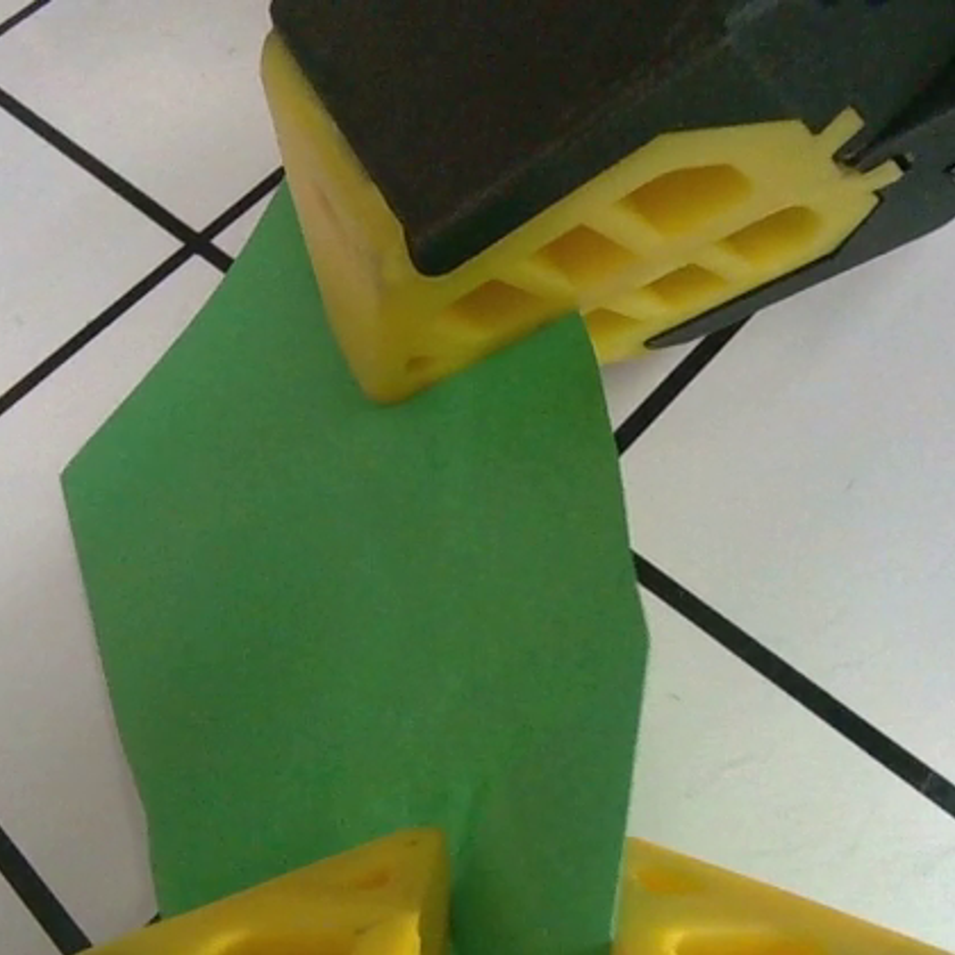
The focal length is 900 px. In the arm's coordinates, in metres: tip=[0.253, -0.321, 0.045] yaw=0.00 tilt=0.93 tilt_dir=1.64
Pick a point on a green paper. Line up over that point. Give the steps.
Green paper: at (385, 699)
Where the gripper would land: (535, 911)
Gap right in the image ≈ -0.020 m
Gap up in the image ≈ 0.027 m
Image right, in the arm's axes = (cos(yaw), sin(yaw)) = (cos(0.00), sin(0.00)) = (1.000, 0.000)
Image up, in the arm's axes = (-sin(yaw), cos(yaw)) = (0.000, 1.000)
Move = gap right × image right + gap up × image up = -0.020 × (1.000, 0.000) + 0.027 × (0.000, 1.000) = (-0.020, 0.027) m
New position = tip + move = (0.253, -0.321) + (-0.020, 0.027) = (0.233, -0.294) m
Distance to move = √((-0.020)² + 0.027²) = 0.034 m
Lined up to begin with (within 0.02 m)? 0.034 ≥ 0.02, so no
